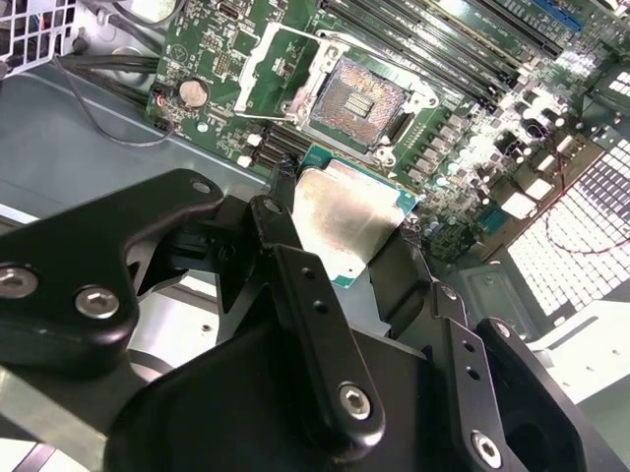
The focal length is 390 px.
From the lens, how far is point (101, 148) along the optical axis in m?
0.265

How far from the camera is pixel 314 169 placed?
13.3cm

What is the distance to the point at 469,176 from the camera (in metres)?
0.327

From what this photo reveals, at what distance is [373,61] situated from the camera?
275 mm

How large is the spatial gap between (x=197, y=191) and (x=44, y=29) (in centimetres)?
23.2

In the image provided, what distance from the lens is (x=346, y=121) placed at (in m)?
0.300

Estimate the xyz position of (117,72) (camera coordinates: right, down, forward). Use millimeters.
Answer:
(-153, -126, 301)

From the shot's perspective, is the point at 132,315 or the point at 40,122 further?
the point at 40,122

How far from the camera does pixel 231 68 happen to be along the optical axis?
28.2 centimetres

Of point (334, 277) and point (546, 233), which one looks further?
point (546, 233)

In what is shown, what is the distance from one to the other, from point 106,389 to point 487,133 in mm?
314

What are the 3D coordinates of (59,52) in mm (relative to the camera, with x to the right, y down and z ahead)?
(-180, -129, 273)

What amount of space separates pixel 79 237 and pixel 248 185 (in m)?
0.248

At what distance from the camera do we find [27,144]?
0.785 feet

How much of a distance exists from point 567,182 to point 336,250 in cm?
23.6

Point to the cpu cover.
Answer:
[243, 67]

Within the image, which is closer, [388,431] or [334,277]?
[388,431]

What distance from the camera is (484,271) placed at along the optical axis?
1.039 ft
